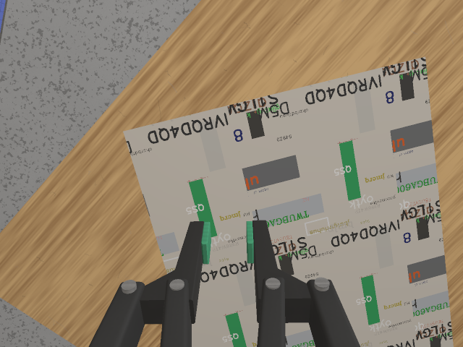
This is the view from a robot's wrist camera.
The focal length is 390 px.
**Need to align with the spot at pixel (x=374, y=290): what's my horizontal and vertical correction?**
112 mm to the right and 126 mm down should do it.

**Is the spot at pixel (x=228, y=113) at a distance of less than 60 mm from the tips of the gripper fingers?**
No.

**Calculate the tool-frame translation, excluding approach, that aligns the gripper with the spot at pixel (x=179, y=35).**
I'd say 33 mm to the left and 61 mm up.

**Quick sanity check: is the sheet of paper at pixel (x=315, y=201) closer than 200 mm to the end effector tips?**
Yes.

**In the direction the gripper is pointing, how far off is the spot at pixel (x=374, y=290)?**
101 mm.

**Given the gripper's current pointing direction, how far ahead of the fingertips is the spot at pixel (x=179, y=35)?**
Estimated 124 mm.

